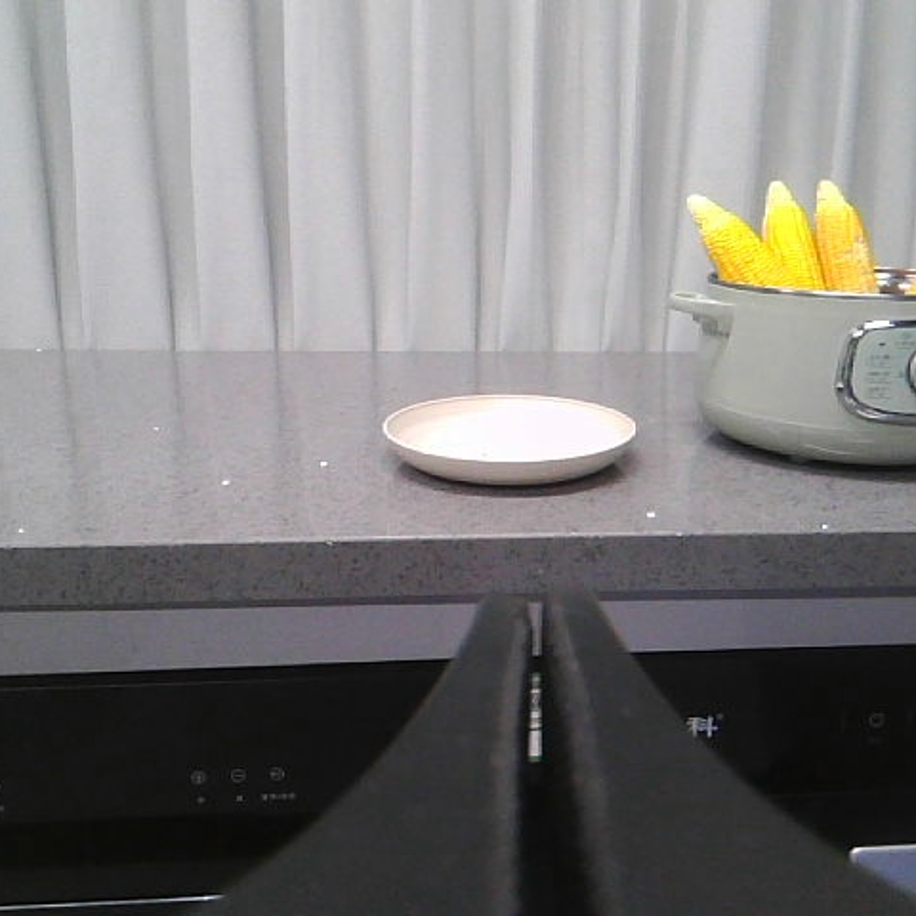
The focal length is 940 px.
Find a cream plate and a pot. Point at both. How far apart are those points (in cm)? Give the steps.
Cream plate: at (474, 437), depth ≈ 75.4 cm
Pot: at (890, 376), depth ≈ 66.4 cm
Offset in the image plane ≈ 30.0 cm
Depth offset = 75.4 - 66.4 = 9.0 cm
Total distance = √(offset in the image plane² + depth offset²) = √(30.0² + 9.0²) = 31.3 cm
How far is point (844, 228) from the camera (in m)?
0.837
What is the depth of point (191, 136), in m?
1.098
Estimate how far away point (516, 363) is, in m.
1.105
